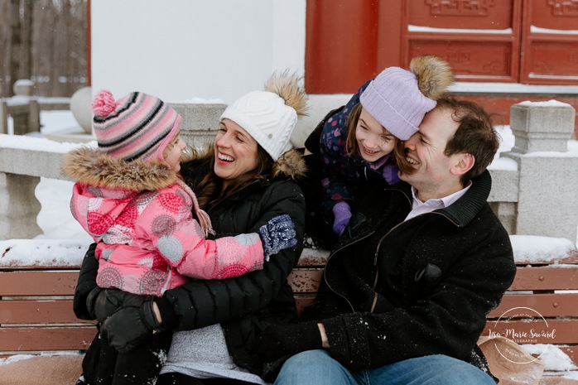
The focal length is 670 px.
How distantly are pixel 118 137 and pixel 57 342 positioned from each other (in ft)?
4.06

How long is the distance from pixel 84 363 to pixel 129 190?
32.2 inches

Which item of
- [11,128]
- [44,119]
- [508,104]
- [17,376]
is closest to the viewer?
[17,376]

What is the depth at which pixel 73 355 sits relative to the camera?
129 inches

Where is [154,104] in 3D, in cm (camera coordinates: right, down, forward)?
(-53, -35, 262)

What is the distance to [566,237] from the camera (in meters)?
4.23

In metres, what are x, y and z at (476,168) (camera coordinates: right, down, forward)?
(0.80, -0.10, 2.84)

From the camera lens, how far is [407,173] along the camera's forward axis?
285cm

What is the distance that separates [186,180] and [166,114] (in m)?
0.48

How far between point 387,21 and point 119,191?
480 centimetres

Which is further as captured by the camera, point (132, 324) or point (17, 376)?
point (17, 376)

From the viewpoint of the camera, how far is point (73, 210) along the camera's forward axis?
263cm

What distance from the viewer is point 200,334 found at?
2.71m

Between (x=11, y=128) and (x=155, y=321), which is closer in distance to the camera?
(x=155, y=321)

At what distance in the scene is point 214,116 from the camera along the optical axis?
161 inches

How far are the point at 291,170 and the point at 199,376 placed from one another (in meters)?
0.94

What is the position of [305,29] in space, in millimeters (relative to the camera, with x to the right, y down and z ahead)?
(161, -1546, 6316)

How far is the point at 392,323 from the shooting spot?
2652 mm

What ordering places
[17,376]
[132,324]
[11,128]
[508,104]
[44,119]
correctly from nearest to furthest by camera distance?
[132,324]
[17,376]
[508,104]
[11,128]
[44,119]

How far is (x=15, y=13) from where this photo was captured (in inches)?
781

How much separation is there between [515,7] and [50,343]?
6.06 metres

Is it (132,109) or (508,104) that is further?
(508,104)

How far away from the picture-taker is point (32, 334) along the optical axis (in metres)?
3.20
